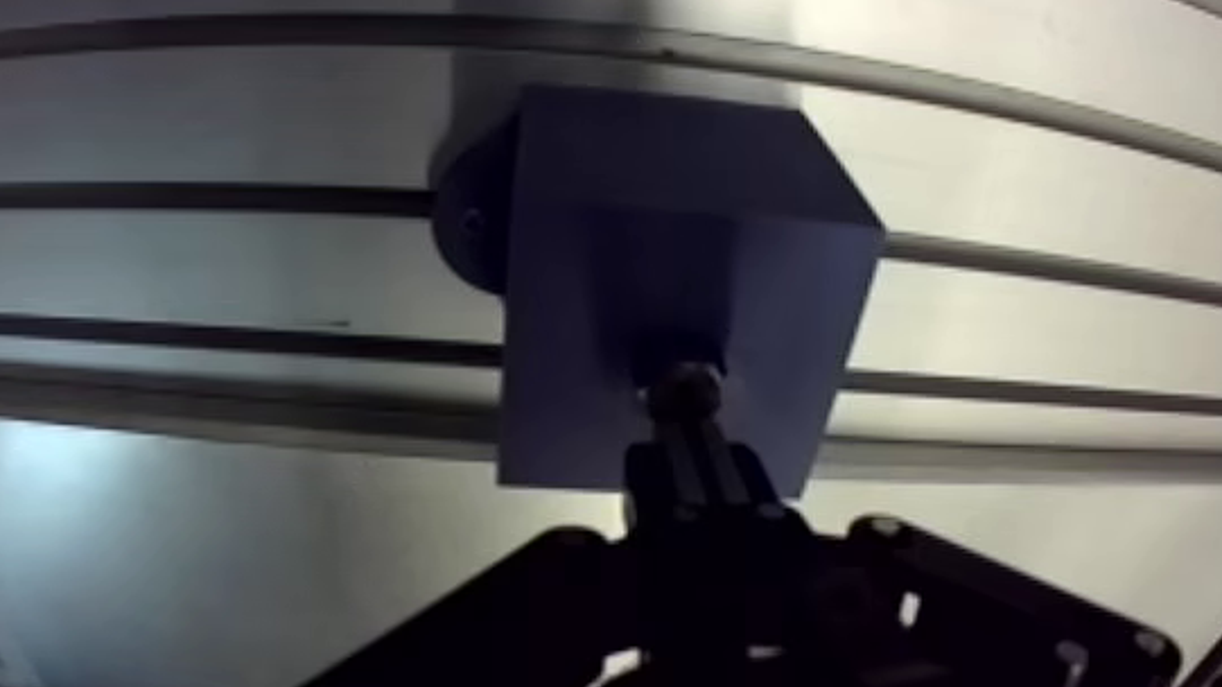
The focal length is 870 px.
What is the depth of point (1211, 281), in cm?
24.2
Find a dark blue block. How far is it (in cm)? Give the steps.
Pixel: (694, 245)
Edge pixels: (507, 285), (861, 305)
Size in the image = sqrt((861 - 507)^2 + (305 - 285)^2) = 355 px
True size ≈ 7.3 cm
Distance from the camera = focal length * true size / size in the image = 870 * 7.3 / 355 = 17.9 cm
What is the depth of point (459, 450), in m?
0.276
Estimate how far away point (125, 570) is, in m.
0.319
